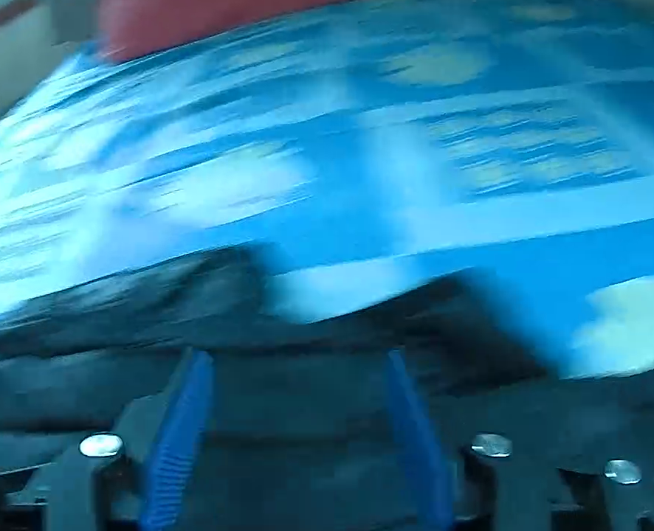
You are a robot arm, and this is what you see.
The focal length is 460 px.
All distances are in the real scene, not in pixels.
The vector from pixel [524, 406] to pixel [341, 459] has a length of 3.0 inches.
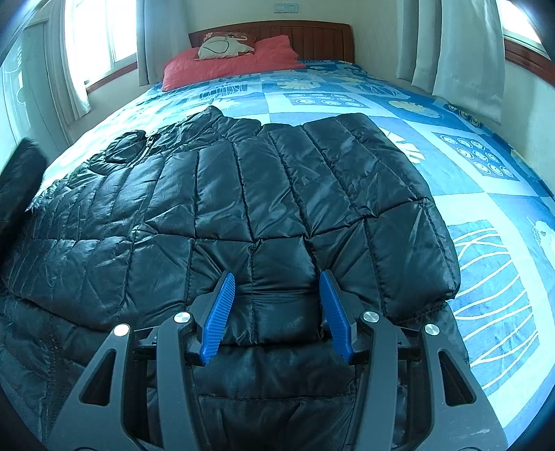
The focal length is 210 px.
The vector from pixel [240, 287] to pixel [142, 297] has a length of 2.4 inches.
